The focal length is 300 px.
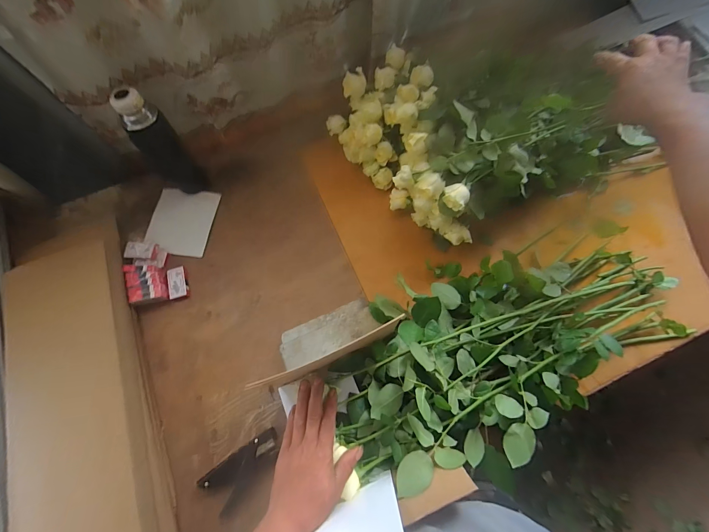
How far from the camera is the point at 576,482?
115.0 cm

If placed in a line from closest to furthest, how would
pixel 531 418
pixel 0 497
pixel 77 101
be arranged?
pixel 531 418 < pixel 0 497 < pixel 77 101

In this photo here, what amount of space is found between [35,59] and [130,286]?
1.413 feet

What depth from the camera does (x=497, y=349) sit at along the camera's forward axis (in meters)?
0.493

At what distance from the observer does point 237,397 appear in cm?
60.6

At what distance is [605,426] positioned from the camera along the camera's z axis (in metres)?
1.146

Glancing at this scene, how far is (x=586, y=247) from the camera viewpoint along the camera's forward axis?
0.644 m

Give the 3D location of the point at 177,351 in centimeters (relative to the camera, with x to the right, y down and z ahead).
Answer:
(-37.4, 17.9, 63.1)

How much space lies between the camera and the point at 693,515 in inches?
42.56

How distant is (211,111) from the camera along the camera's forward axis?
0.700 meters

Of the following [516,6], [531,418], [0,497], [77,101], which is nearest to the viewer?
[531,418]

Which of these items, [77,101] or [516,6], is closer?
[77,101]

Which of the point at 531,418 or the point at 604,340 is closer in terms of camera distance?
the point at 531,418

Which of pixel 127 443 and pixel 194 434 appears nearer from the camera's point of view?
pixel 127 443

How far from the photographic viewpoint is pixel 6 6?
447 millimetres

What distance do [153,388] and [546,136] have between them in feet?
3.126

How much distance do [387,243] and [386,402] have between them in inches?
13.88

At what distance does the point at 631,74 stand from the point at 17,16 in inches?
35.23

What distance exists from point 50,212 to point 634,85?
118.5 centimetres

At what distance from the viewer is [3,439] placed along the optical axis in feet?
1.751

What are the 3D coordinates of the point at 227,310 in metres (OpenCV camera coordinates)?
(-0.282, 0.099, 0.665)

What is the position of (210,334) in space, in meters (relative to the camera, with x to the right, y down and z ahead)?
(-0.311, 0.147, 0.645)

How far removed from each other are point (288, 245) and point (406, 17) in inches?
23.52
